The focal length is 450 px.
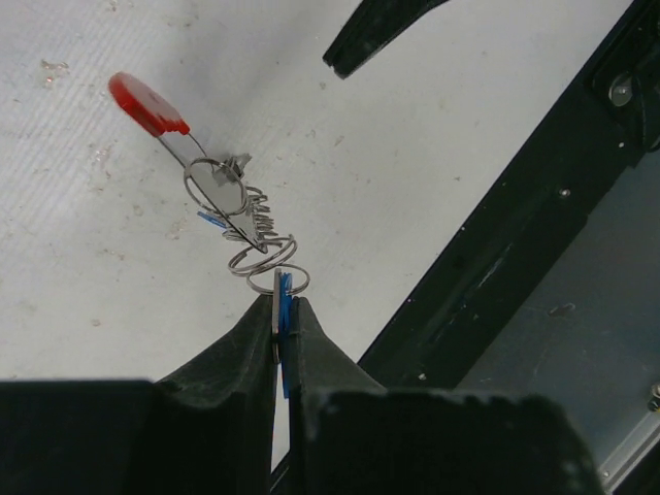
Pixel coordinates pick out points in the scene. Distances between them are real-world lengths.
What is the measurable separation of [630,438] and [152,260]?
75.5 cm

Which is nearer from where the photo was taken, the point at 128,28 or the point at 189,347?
the point at 128,28

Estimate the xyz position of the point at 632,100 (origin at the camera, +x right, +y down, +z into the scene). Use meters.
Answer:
(0.295, -0.144, 0.455)

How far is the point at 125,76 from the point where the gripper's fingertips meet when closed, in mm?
228

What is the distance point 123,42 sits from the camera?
28.7cm

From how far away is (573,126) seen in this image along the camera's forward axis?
44.5 cm

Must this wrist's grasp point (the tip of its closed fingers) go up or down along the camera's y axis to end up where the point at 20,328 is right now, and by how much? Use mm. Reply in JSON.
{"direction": "down", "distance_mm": 44}

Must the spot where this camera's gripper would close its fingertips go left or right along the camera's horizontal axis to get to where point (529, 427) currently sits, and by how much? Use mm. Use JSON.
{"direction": "right", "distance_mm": 29}

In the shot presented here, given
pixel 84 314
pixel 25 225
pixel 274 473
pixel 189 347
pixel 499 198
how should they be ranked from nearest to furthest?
pixel 274 473 → pixel 25 225 → pixel 84 314 → pixel 189 347 → pixel 499 198

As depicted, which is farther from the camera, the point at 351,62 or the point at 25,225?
the point at 25,225

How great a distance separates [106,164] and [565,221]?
446mm

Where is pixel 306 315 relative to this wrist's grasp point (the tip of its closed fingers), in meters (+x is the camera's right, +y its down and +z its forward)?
(0.009, 0.000, -0.027)

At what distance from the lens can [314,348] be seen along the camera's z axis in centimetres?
9.6

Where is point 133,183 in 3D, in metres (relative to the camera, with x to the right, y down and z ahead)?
(-0.145, -0.047, 0.319)

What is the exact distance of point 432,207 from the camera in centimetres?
42.3

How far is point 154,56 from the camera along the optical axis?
0.973 ft

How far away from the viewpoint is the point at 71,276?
32.6 centimetres

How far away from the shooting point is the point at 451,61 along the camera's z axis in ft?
1.24

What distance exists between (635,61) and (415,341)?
0.34 meters

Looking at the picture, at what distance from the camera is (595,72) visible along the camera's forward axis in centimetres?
42.8

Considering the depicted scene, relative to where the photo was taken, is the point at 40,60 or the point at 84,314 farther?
the point at 84,314

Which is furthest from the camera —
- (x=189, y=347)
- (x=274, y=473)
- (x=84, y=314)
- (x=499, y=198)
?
(x=499, y=198)

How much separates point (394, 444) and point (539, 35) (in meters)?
0.45

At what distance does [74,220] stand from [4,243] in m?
0.05

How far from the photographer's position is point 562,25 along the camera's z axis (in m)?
0.40

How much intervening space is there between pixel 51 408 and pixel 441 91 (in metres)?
0.40

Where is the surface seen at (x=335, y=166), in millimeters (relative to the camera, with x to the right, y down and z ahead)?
(4, -67, 373)
